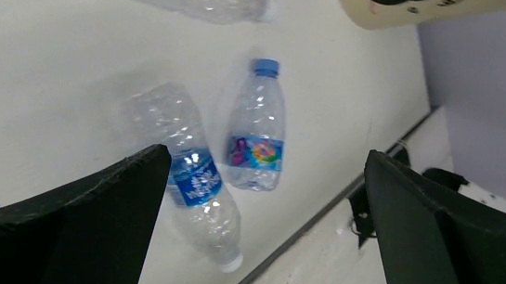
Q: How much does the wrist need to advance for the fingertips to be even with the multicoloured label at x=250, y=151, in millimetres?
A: 151 mm or so.
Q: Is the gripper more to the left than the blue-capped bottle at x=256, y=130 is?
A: No
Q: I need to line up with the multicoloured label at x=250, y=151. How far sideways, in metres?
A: It's 0.030 m to the left.
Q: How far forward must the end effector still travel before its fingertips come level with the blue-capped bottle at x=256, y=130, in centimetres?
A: 17.4 cm or so.
